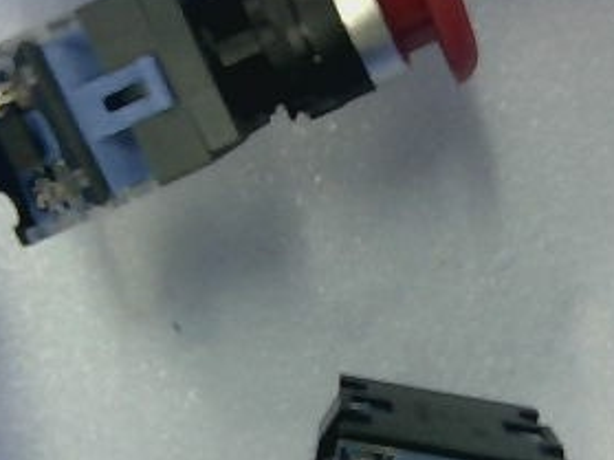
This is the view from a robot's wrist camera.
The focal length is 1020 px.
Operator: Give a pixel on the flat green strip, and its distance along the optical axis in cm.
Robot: I can't see the flat green strip here.
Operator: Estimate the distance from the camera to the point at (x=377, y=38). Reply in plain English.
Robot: From the lens, the point at (x=377, y=38) is about 15.2 cm away.
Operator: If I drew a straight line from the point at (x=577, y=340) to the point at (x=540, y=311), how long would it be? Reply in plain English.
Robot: The direct distance between the point at (x=577, y=340) and the point at (x=540, y=311) works out to 1.0 cm.
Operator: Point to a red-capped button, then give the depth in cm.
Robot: (x=262, y=53), 15.6 cm
